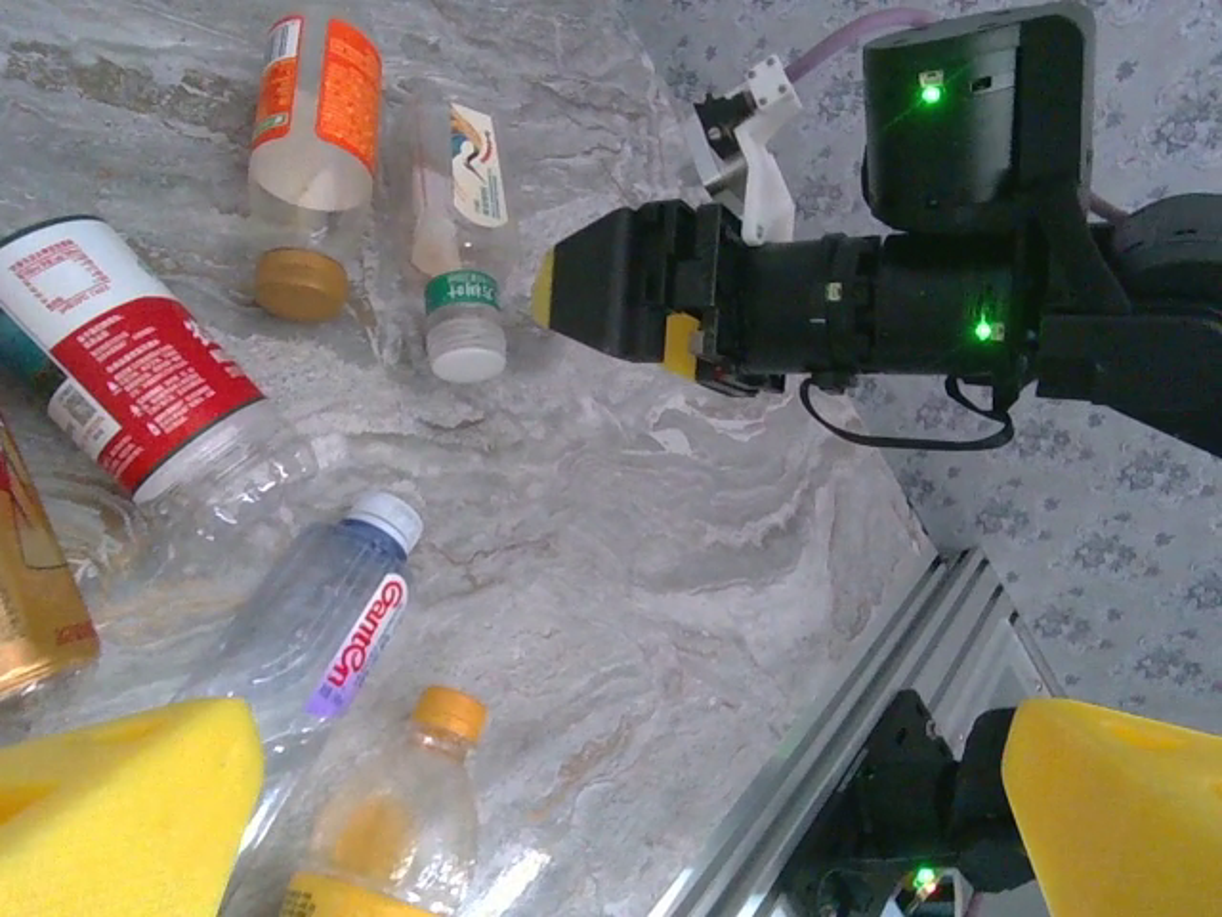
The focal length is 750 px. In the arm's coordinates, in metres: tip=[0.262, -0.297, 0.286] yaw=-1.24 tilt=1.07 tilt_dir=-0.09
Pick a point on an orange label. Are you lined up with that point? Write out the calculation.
Orange label: at (350, 90)
Where the gripper would land if it went straight down: (212, 814)
Offset right in the picture ~ -0.026 m (as if seen from straight overhead; perspective puts the point's pixel right of the landing spot)
Offset up in the picture ~ 0.323 m
Picture right, in the arm's axes = (cos(yaw), sin(yaw)) = (cos(-1.24), sin(-1.24)) = (0.325, -0.946)
Picture up, in the arm's axes = (-sin(yaw), cos(yaw)) = (0.946, 0.325)
Move = offset right * picture right + offset up * picture up = -0.026 * (0.325, -0.946) + 0.323 * (0.946, 0.325) = (0.297, 0.130) m
Goal = tip + move = (0.262, -0.297) + (0.297, 0.130) = (0.559, -0.167) m
Distance to move = sqrt(0.297**2 + 0.130**2) = 0.324 m
Lined up (within 0.02 m)? 0.324 >= 0.02, so no
